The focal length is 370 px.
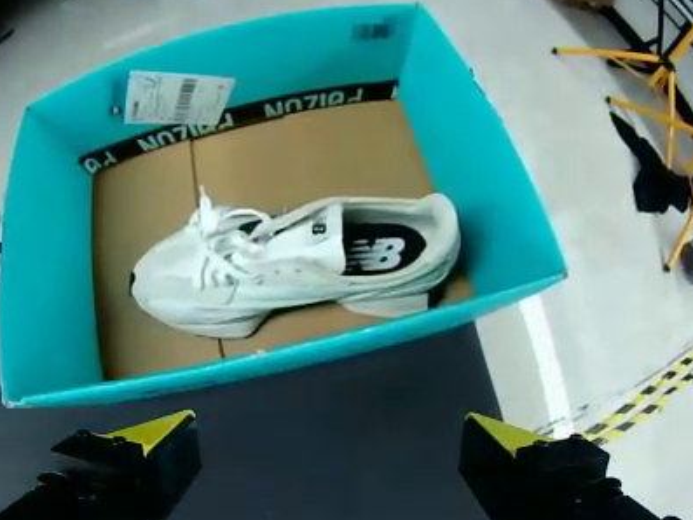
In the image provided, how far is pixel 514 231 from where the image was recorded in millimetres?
265

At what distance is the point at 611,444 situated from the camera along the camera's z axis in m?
1.009

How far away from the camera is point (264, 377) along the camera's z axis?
32.8cm

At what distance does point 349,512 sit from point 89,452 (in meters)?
0.307

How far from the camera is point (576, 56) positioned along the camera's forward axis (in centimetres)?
162.9

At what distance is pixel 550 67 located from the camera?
1565 millimetres

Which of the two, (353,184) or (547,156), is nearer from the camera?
(353,184)

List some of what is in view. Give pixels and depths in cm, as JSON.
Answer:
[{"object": "white shoe", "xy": [295, 266], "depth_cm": 25.1}]

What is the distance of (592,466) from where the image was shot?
0.197 feet

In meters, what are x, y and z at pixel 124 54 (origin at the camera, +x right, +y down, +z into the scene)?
(-1.184, -1.154, 1.527)

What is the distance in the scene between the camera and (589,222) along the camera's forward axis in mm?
1284

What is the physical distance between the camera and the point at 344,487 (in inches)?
11.76

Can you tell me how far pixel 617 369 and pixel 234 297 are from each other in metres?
1.456

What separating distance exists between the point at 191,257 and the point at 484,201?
0.248m

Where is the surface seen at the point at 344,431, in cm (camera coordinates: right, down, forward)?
(-0.1, 15.8, 31.6)

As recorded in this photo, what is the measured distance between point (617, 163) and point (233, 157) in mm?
1787

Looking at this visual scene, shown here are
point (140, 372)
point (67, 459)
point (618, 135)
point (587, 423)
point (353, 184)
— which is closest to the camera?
point (67, 459)

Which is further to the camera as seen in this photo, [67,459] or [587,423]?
[587,423]
